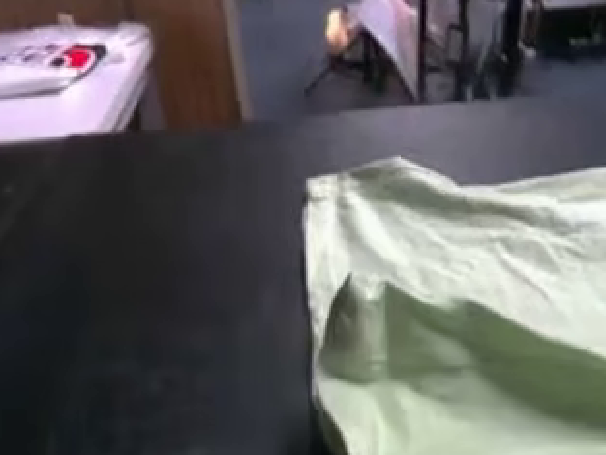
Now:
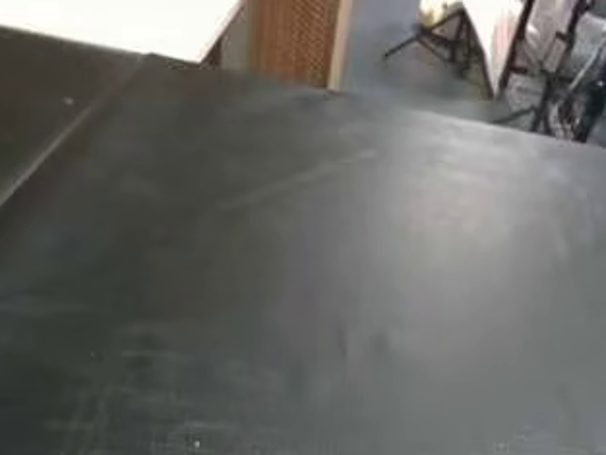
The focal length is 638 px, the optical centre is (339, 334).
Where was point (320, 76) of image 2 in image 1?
[235, 121]
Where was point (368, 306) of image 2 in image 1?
[280, 266]
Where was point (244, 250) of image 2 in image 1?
[174, 254]
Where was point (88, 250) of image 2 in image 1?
[50, 286]
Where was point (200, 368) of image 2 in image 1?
[153, 338]
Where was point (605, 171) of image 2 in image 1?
[470, 119]
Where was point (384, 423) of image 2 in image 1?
[301, 337]
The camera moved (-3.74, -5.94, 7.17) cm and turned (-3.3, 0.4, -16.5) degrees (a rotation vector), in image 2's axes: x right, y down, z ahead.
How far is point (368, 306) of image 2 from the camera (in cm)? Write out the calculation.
Same point in image 1: (280, 266)
Lens distortion: small
Without the rotation = (280, 266) rotated by (3.3, -0.4, 16.5) degrees = (302, 214)
Shift in y = 214 − 306 = -92 px
Pixels from centre = 214 − 334 = -120 px
Depth = (focal length × move down − pixels from centre × move ahead) ÷ shift = (638 × (-5.94) − (-120) × 7.17) ÷ (-92) = (-3789.72 − (-860.4)) ÷ (-92) = -2929.32 ÷ (-92) = 31.8 cm
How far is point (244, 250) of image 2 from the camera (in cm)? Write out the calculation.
Same point in image 1: (174, 254)
Lens distortion: small
Without the rotation = (174, 254) rotated by (3.3, -0.4, 16.5) degrees = (203, 172)
Shift in y = 172 − 250 = -78 px
Pixels from centre = 172 − 334 = -162 px
Depth = (focal length × move down − pixels from centre × move ahead) ÷ shift = (638 × (-5.94) − (-162) × 7.17) ÷ (-78) = (-3789.72 − (-1161.54)) ÷ (-78) = -2628.18 ÷ (-78) = 33.7 cm
